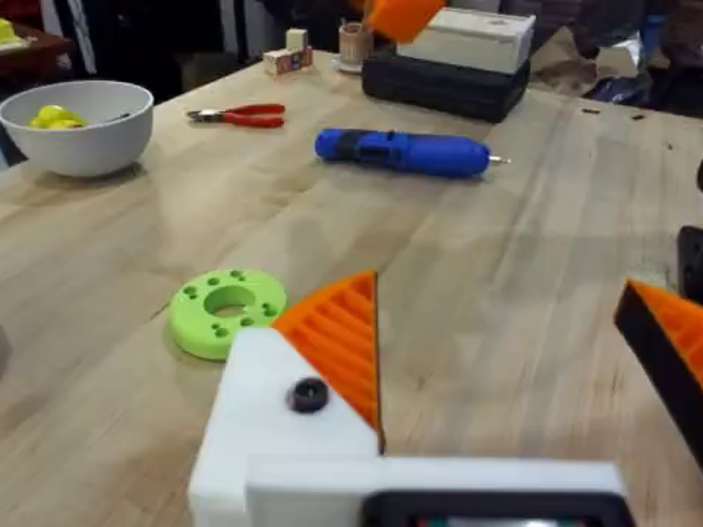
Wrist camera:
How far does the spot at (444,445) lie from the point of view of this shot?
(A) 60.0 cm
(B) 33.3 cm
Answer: (B)
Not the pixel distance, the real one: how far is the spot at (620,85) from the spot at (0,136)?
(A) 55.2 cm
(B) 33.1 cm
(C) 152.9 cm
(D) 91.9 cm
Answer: (C)
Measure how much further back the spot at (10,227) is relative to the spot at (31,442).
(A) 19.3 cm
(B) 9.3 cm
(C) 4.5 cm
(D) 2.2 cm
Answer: (A)
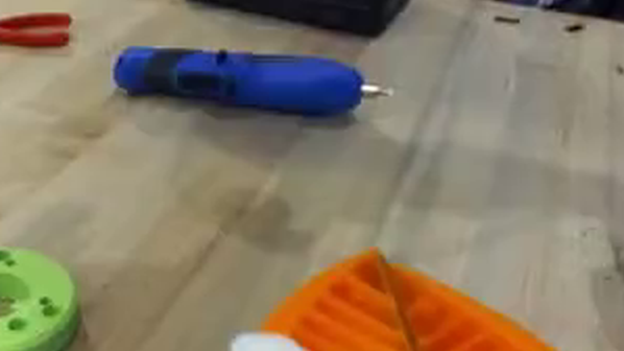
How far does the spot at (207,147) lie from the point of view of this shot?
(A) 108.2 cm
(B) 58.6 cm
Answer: (B)
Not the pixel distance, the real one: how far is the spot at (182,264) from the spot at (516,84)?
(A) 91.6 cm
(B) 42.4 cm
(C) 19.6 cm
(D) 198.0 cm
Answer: (B)
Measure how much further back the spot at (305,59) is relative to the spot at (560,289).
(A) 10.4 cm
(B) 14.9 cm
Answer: (B)
